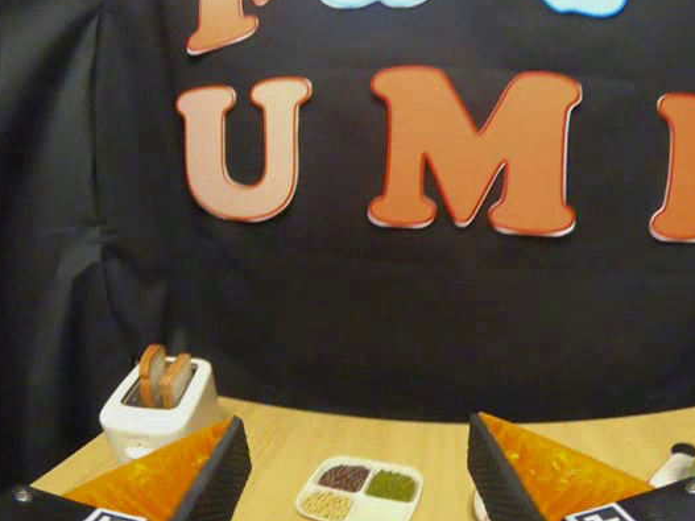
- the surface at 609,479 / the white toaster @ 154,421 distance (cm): 50.2
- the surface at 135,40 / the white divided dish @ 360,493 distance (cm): 114.0
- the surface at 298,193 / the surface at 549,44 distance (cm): 55.2
